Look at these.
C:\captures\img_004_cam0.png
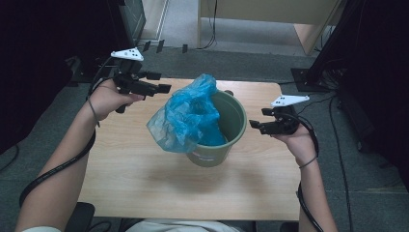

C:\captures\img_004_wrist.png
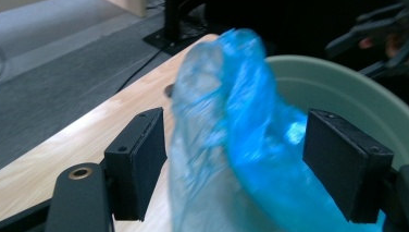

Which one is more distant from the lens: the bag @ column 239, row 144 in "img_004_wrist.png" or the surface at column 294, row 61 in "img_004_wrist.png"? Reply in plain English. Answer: Between the bag @ column 239, row 144 in "img_004_wrist.png" and the surface at column 294, row 61 in "img_004_wrist.png", the more distant from the lens is the surface at column 294, row 61 in "img_004_wrist.png".
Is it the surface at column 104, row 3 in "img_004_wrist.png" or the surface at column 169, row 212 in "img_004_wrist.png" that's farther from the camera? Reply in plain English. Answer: For the surface at column 104, row 3 in "img_004_wrist.png" versus the surface at column 169, row 212 in "img_004_wrist.png", the deeper object is the surface at column 104, row 3 in "img_004_wrist.png".
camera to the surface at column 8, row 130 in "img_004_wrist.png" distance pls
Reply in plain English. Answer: The surface at column 8, row 130 in "img_004_wrist.png" appears at a camera distance of 45.9 inches.
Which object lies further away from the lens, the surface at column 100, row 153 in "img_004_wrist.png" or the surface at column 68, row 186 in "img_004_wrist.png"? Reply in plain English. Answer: Of the surface at column 100, row 153 in "img_004_wrist.png" and the surface at column 68, row 186 in "img_004_wrist.png", the more distant from the viewpoint is the surface at column 100, row 153 in "img_004_wrist.png".
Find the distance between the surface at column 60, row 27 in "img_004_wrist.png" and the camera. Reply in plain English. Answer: From the lens, the surface at column 60, row 27 in "img_004_wrist.png" is about 69.1 inches away.
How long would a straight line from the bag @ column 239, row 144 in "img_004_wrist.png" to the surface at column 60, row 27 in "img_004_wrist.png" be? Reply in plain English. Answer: Going straight from the bag @ column 239, row 144 in "img_004_wrist.png" to the surface at column 60, row 27 in "img_004_wrist.png" covers 79.8 inches.
